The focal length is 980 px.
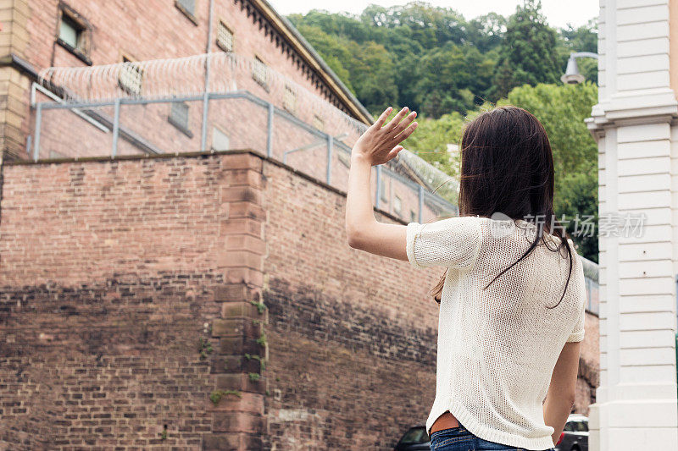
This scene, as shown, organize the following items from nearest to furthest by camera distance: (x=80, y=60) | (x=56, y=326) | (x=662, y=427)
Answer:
(x=662, y=427), (x=56, y=326), (x=80, y=60)

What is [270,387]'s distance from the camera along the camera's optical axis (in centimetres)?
1928

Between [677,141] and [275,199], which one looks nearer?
[677,141]

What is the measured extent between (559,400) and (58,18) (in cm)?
2237

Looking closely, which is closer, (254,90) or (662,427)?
(662,427)

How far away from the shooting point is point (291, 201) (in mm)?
20844

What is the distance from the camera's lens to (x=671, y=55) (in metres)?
16.8

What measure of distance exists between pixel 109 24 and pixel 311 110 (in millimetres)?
7639

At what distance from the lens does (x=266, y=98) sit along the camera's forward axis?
21.0 meters

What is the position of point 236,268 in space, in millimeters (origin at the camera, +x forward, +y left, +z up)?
(19016, 1995, -838)

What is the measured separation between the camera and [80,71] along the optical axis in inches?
872

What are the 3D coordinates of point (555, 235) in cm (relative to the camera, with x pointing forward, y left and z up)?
(278, -61, -3)

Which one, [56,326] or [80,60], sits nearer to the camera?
[56,326]

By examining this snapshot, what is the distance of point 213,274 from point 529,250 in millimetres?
16844

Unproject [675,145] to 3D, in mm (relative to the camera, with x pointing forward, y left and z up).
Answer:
(16609, -5702, 1348)

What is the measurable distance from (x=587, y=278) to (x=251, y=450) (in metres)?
19.7

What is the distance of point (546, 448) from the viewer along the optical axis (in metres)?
2.58

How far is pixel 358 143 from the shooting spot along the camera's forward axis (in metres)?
2.80

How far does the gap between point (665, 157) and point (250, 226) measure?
310 inches

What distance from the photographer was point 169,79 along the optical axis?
21.7 m

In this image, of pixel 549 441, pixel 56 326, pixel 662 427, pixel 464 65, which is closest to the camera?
pixel 549 441

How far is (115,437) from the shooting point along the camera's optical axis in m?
18.5

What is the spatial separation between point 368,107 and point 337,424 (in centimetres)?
4779
